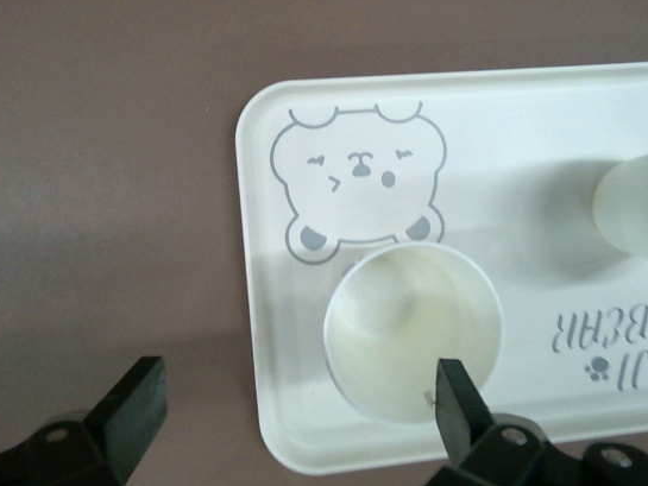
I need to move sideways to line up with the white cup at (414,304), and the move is 6.0 cm to the right.
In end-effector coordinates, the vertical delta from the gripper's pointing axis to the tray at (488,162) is 8.1 cm up.
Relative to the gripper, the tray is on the right.
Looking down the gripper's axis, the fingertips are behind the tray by 11.8 cm.
